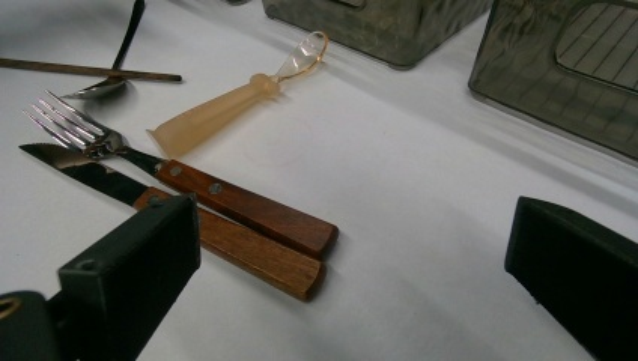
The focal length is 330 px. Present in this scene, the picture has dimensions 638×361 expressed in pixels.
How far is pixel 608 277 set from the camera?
0.208ft

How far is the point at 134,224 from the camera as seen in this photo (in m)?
0.069

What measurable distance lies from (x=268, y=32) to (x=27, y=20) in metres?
0.267

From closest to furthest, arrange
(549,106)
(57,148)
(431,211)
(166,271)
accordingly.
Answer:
(166,271)
(431,211)
(549,106)
(57,148)

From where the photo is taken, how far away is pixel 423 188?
152 mm

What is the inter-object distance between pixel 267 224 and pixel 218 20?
0.744 feet

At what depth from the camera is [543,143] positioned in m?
0.162

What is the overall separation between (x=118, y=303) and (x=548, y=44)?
188mm

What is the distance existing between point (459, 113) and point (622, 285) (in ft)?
0.440

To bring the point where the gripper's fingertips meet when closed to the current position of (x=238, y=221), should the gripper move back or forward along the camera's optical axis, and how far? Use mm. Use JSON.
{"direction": "forward", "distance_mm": 32}

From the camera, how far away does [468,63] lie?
0.687 ft

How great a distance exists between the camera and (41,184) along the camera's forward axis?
180 mm

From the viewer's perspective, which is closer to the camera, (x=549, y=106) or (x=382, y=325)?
(x=382, y=325)

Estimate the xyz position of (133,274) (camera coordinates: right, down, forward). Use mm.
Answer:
(-35, 18, 61)

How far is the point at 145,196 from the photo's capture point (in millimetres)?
156

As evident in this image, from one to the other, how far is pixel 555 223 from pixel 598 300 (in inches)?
0.66

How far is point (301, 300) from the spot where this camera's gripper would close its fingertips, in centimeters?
4.2

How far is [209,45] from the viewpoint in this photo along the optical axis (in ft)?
0.845

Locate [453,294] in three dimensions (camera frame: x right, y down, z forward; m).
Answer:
(0.050, 0.042, 0.121)

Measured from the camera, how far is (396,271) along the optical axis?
0.129 metres

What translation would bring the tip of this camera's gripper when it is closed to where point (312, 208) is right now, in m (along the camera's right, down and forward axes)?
(-0.012, 0.006, 0.039)

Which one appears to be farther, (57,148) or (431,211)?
(57,148)

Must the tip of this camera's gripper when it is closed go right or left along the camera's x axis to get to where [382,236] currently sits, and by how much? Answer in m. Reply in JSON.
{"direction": "right", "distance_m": 0.018}

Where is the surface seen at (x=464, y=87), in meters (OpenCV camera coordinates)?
(0.087, -0.055, 0.195)

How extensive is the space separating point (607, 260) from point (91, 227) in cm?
19.2

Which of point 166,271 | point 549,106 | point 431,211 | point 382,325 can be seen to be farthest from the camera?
point 549,106
